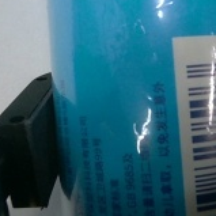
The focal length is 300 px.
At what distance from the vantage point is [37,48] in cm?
11.1

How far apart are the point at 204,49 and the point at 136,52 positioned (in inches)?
0.50

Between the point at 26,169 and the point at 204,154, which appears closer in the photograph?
the point at 204,154

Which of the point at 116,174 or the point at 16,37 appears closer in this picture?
the point at 116,174

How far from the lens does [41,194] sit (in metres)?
0.079

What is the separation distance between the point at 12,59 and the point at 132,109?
70 millimetres

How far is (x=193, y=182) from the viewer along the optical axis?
0.178ft

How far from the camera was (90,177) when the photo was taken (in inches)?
2.42

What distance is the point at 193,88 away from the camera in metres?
0.053

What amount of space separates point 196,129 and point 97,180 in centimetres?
2.2

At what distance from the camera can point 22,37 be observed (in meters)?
0.110

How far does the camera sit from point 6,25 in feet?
0.361

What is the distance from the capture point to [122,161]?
5.7 cm

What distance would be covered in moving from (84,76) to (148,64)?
0.014 metres

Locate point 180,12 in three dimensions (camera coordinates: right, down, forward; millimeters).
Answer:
(13, -18, 53)

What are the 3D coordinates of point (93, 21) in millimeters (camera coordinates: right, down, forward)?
(-3, -17, 59)

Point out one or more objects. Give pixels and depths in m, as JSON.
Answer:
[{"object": "tube", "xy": [156, 59], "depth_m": 0.054}]

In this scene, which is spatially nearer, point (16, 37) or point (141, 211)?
point (141, 211)
